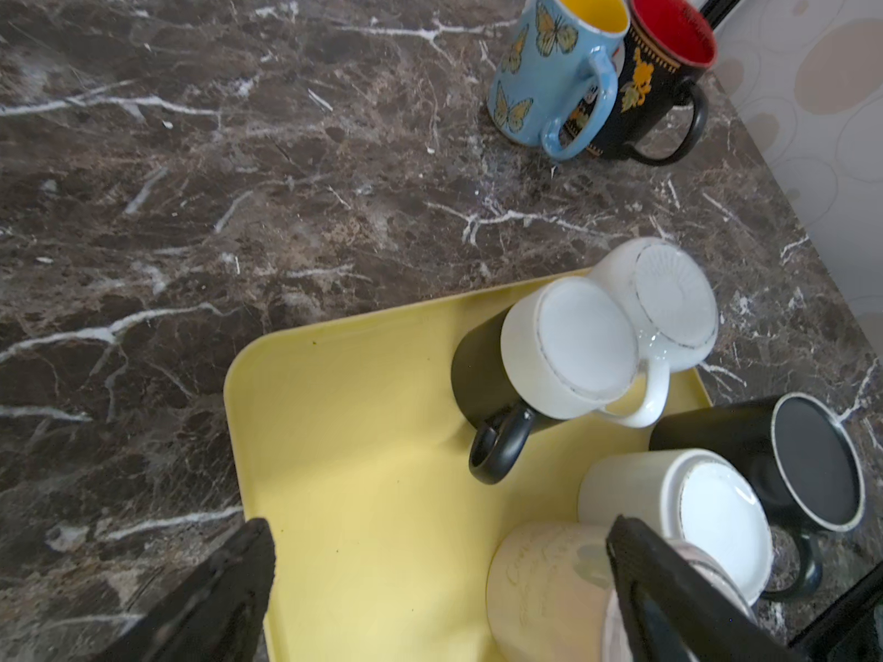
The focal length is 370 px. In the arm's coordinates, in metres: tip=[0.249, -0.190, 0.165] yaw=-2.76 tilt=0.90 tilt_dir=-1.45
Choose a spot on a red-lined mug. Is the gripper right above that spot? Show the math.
Red-lined mug: at (659, 75)
Spot straight below the gripper: (361, 517)
Offset right in the picture ≈ 0.230 m
Offset up in the picture ≈ 0.345 m
Picture right, in the arm's axes = (cos(yaw), sin(yaw)) = (cos(-2.76), sin(-2.76)) = (-0.928, -0.372)
Picture up, in the arm's axes = (-sin(yaw), cos(yaw)) = (0.372, -0.928)
Move = offset right × picture right + offset up × picture up = 0.230 × (-0.928, -0.372) + 0.345 × (0.372, -0.928) = (-0.085, -0.406) m
New position = tip + move = (0.249, -0.190) + (-0.085, -0.406) = (0.164, -0.596) m
Distance to move = √((-0.085)² + (-0.406)²) = 0.415 m
Lined up (within 0.02 m)? 0.415 ≥ 0.02, so no
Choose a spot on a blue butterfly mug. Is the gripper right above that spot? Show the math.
Blue butterfly mug: at (548, 75)
Spot straight below the gripper: (361, 517)
Offset right in the picture ≈ 0.124 m
Offset up in the picture ≈ 0.327 m
Picture right, in the arm's axes = (cos(yaw), sin(yaw)) = (cos(-2.76), sin(-2.76)) = (-0.928, -0.372)
Picture up, in the arm's axes = (-sin(yaw), cos(yaw)) = (0.372, -0.928)
Move = offset right × picture right + offset up × picture up = 0.124 × (-0.928, -0.372) + 0.327 × (0.372, -0.928) = (0.007, -0.350) m
New position = tip + move = (0.249, -0.190) + (0.007, -0.350) = (0.256, -0.540) m
Distance to move = √(0.007² + (-0.350)²) = 0.350 m
Lined up (within 0.02 m)? 0.350 ≥ 0.02, so no
